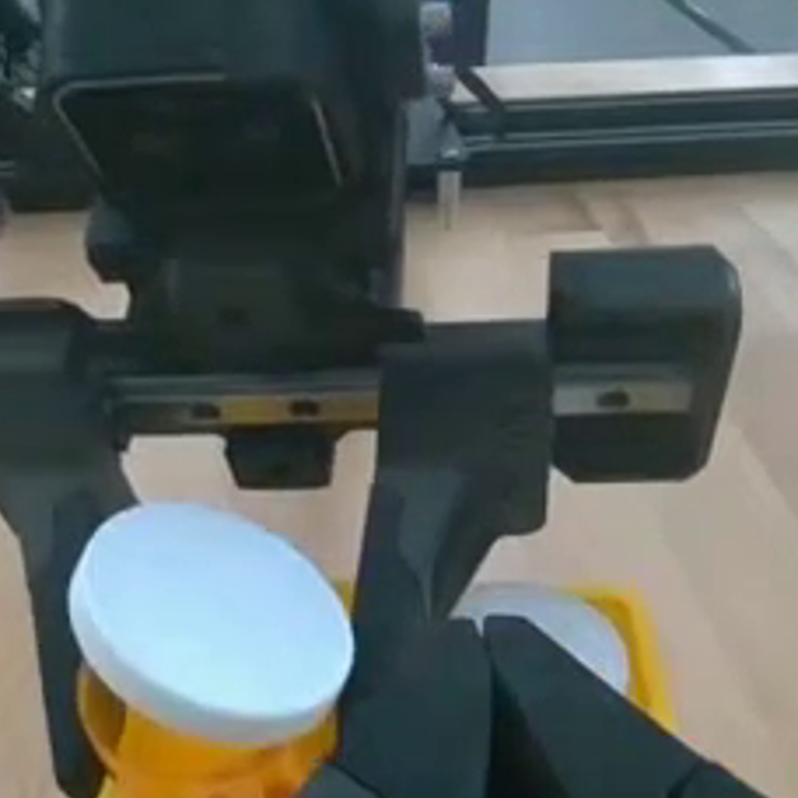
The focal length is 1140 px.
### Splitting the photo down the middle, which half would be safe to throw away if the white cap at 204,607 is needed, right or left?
Right

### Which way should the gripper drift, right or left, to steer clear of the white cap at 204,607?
Right

